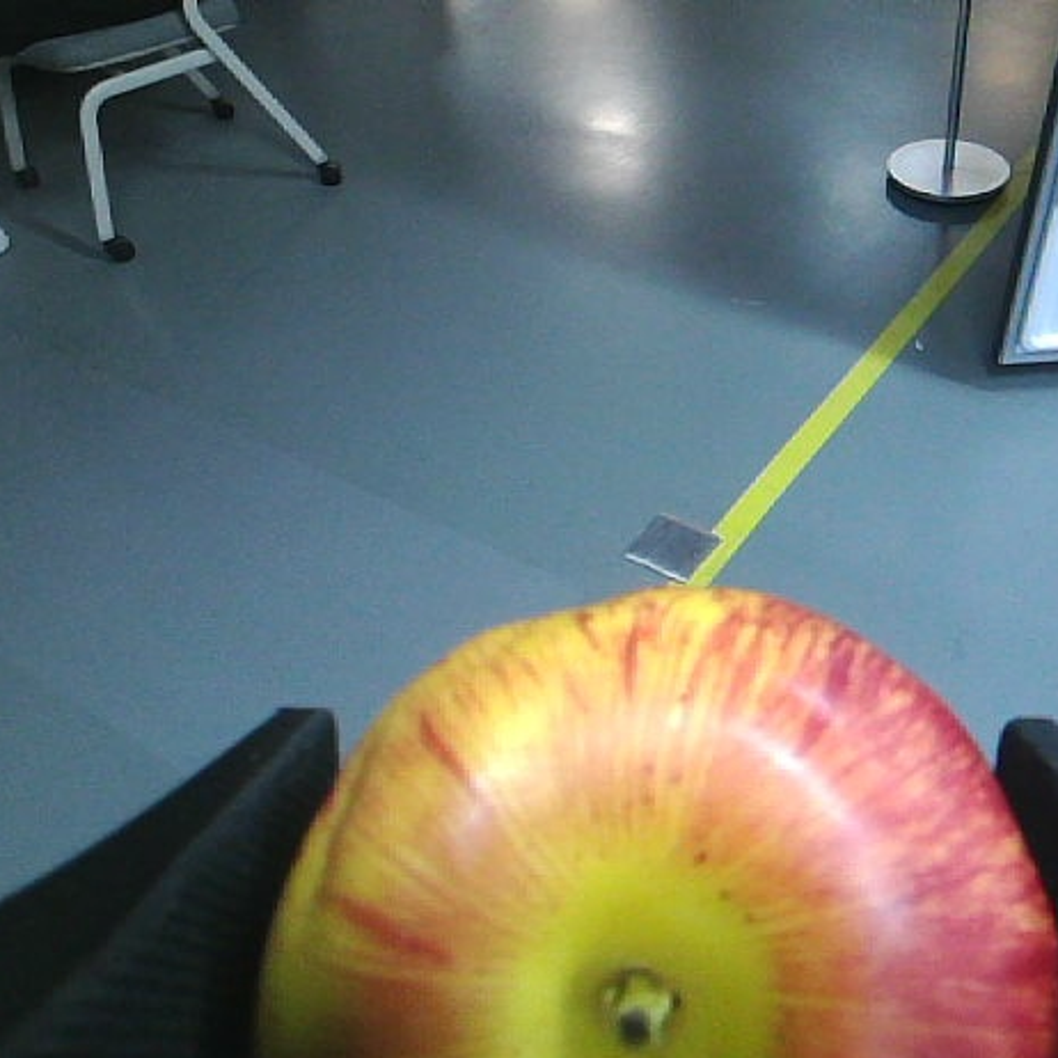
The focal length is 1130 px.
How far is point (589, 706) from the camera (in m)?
0.096
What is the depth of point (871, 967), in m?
0.088
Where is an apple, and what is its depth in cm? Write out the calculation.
Position in the image: (667, 846)
Endpoints: (305, 843), (1022, 843)
Size in pixels = 1022 - 305 = 717 px
Actual size ~ 6.2 cm
Distance = focal length * actual size / size in pixels = 1130 * 6.2 / 717 = 9.8 cm
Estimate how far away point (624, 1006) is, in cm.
8.9
